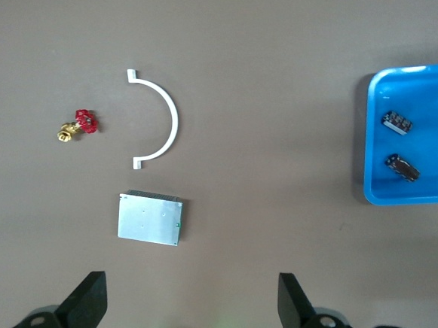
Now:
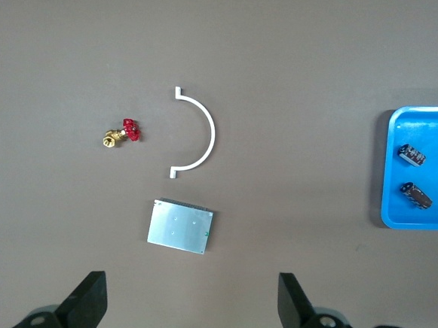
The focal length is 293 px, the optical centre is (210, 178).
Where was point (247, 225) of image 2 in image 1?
[222, 212]
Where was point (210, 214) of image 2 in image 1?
[179, 204]
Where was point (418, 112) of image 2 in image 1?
[401, 74]
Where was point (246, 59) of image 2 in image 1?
[204, 29]
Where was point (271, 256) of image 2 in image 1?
[250, 241]
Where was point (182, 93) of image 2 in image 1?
[137, 76]
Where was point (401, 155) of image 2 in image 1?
[385, 123]
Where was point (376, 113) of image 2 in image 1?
[355, 78]
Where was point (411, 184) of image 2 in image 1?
[396, 156]
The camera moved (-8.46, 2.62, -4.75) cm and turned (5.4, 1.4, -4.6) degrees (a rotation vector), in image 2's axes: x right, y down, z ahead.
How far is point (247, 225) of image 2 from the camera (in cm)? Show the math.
Match in image 1: (222, 212)
Lens distortion: small
With the camera's turn undone = (222, 212) rotated by (-5.4, -1.4, 4.6) degrees = (211, 241)
Shift in x = 211 − 247 = -36 px
Pixels from centre = 211 − 210 = 1 px
Depth = (focal length × move right − pixels from centre × move ahead) / shift = (293 × (-8.46) − 1 × (-4.75)) / (-36) = (-2478.78 − (-4.75)) / (-36) = -2474.03 / (-36) = 68.7 cm
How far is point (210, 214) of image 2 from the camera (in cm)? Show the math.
Match in image 1: (179, 204)
Lens distortion: small
With the camera's turn undone = (179, 204) rotated by (-5.4, -1.4, 4.6) degrees = (168, 229)
Shift in x = 168 − 210 = -42 px
Pixels from centre = 168 − 210 = -42 px
Depth = (focal length × move right − pixels from centre × move ahead) / shift = (293 × (-8.46) − (-42) × (-4.75)) / (-42) = (-2478.78 − 199.5) / (-42) = -2678.28 / (-42) = 63.8 cm
